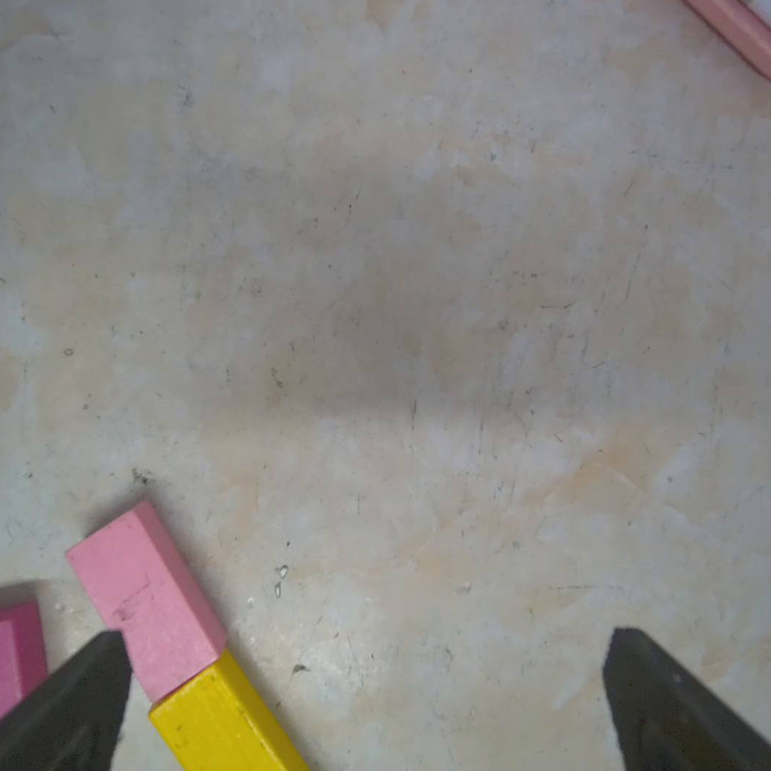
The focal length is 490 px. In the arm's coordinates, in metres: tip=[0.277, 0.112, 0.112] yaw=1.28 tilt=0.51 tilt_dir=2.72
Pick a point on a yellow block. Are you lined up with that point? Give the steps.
Yellow block: at (222, 725)
Going straight down, the gripper lands at: (357, 501)
Error right in the image ≈ -0.047 m
Error up in the image ≈ -0.069 m
Image right, in the arm's axes = (cos(yaw), sin(yaw)) = (cos(1.28), sin(1.28)) = (0.287, 0.958)
Image up, in the arm's axes = (-sin(yaw), cos(yaw)) = (-0.958, 0.287)
Move = error right * image right + error up * image up = -0.047 * (0.287, 0.958) + (-0.069) * (-0.958, 0.287) = (0.053, -0.065) m
New position = tip + move = (0.277, 0.112) + (0.053, -0.065) = (0.330, 0.047) m
Length of the move = sqrt(0.053^2 + (-0.065)^2) = 0.084 m
Lined up (within 0.02 m)? 0.084 >= 0.02, so no
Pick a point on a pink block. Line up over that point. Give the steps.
Pink block: at (145, 589)
Going straight down, the gripper lands at: (357, 501)
Error right in the image ≈ -0.075 m
Error up in the image ≈ -0.025 m
Image right, in the arm's axes = (cos(yaw), sin(yaw)) = (cos(1.28), sin(1.28)) = (0.287, 0.958)
Image up, in the arm's axes = (-sin(yaw), cos(yaw)) = (-0.958, 0.287)
Move = error right * image right + error up * image up = -0.075 * (0.287, 0.958) + (-0.025) * (-0.958, 0.287) = (0.002, -0.079) m
New position = tip + move = (0.277, 0.112) + (0.002, -0.079) = (0.279, 0.033) m
Length of the move = sqrt(0.002^2 + (-0.079)^2) = 0.079 m
Lined up already (within 0.02 m)? 0.079 >= 0.02, so no
